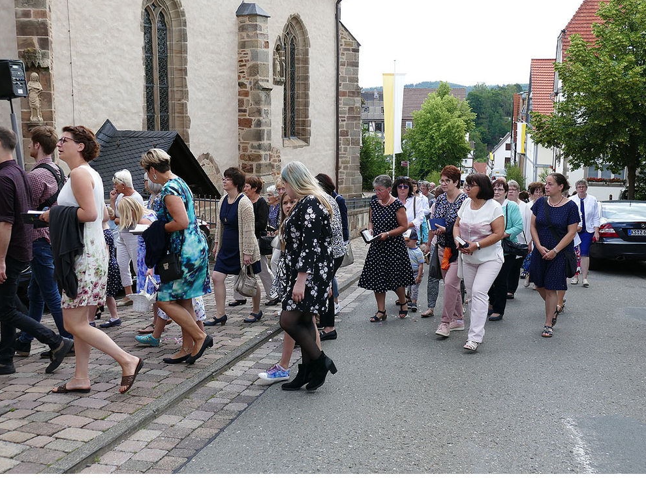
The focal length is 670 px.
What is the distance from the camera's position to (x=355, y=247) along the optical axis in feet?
61.7

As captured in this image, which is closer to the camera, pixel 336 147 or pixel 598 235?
pixel 598 235

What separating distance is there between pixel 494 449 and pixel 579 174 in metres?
33.4

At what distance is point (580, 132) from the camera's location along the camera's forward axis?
843 inches

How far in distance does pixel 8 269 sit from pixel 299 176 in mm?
2490

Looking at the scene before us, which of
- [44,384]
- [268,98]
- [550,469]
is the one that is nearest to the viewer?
[550,469]

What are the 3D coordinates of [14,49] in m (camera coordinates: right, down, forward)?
(-5.94, -3.71, 12.79)

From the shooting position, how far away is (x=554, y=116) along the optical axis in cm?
2267

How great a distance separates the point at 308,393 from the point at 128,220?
314cm

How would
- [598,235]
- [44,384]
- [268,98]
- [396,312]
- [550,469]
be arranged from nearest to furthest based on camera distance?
[550,469]
[44,384]
[396,312]
[598,235]
[268,98]

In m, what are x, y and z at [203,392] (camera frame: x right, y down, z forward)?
(-0.97, 1.22, 5.46)

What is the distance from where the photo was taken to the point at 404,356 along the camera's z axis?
21.9ft

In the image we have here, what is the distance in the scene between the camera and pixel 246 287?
793 cm

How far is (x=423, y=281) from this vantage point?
12175mm

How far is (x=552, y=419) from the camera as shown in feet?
16.1

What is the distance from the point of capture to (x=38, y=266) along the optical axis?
5.90 meters

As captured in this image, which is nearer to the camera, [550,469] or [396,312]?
[550,469]

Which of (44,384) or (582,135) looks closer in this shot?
(44,384)

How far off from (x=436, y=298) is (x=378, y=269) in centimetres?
144

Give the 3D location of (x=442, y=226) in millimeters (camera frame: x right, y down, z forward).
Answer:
(1405, -185, 7880)

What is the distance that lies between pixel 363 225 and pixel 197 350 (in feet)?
56.9

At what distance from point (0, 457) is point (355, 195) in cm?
2425

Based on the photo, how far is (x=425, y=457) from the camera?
164 inches
